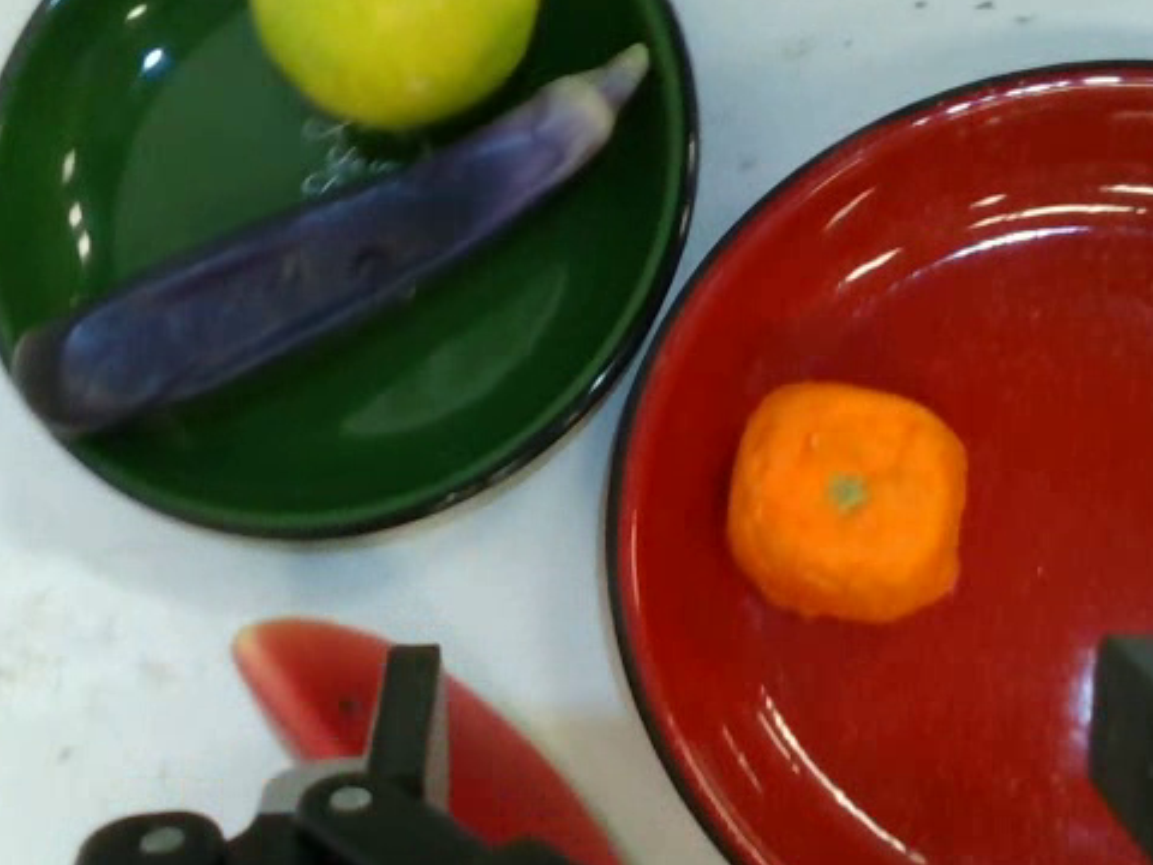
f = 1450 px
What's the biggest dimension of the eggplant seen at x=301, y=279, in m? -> About 0.180 metres, I think.
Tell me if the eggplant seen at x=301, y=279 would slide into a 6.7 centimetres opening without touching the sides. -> Yes
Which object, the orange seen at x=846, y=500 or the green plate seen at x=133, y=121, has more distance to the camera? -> The green plate is the farther one.
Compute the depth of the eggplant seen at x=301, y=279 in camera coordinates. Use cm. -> 41.0 centimetres or so.
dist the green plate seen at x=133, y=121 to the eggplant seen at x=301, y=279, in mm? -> My estimate is 107 millimetres.
